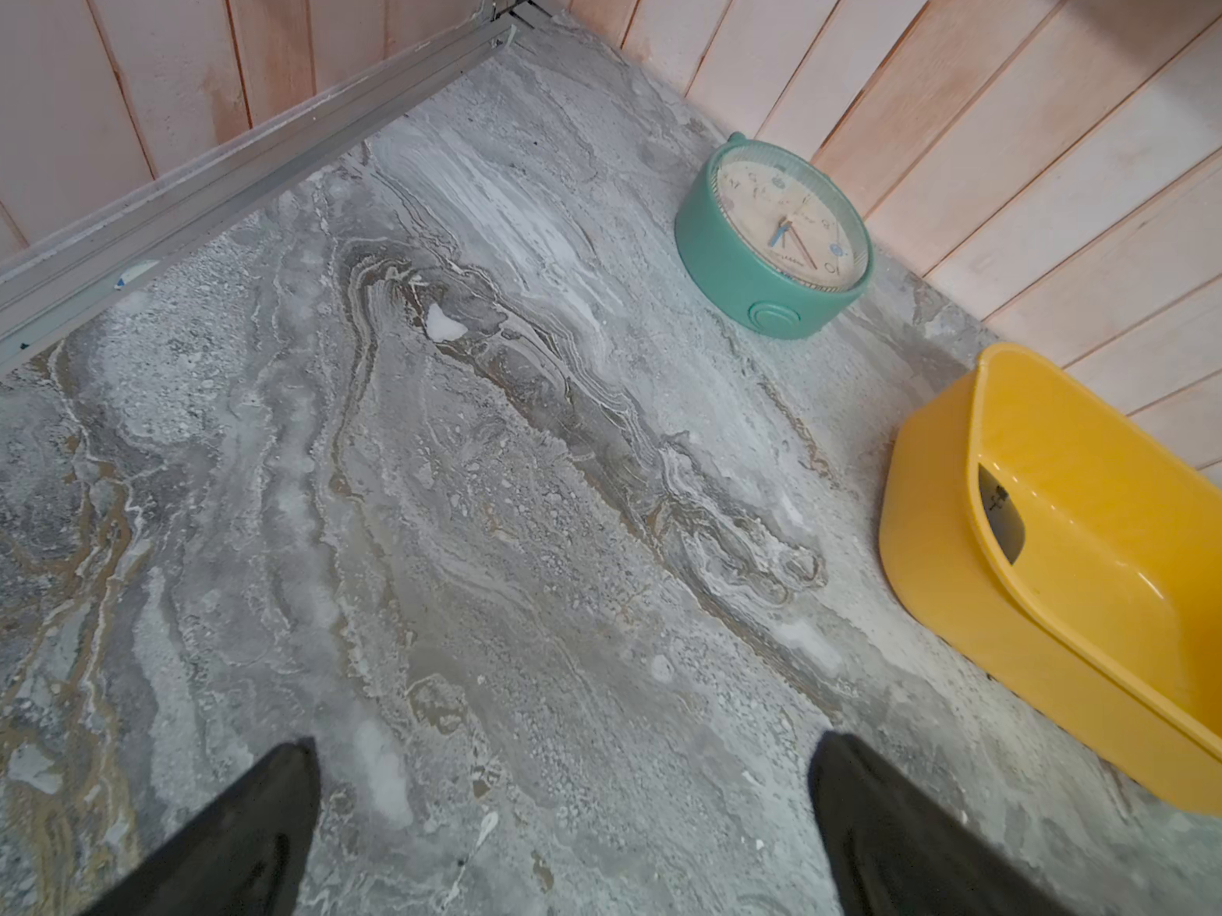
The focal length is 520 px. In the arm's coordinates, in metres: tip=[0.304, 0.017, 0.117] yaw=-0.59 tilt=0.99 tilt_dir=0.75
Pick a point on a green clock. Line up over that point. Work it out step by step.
Green clock: pixel (775, 238)
Going straight down, the gripper lands at: (470, 754)
Gap right in the picture ≈ 0.158 m
Gap up in the picture ≈ 0.256 m
Picture right, in the arm's axes = (cos(yaw), sin(yaw)) = (cos(-0.59), sin(-0.59)) = (0.831, -0.556)
Picture up, in the arm's axes = (-sin(yaw), cos(yaw)) = (0.556, 0.831)
Move = gap right · picture right + gap up · picture up = 0.158 · (0.831, -0.556) + 0.256 · (0.556, 0.831) = (0.274, 0.125) m
Target = tip + move = (0.304, 0.017) + (0.274, 0.125) = (0.578, 0.142) m
Distance to move = √(0.274² + 0.125²) = 0.301 m
Already lined up (within 0.02 m)? 0.301 ≥ 0.02, so no
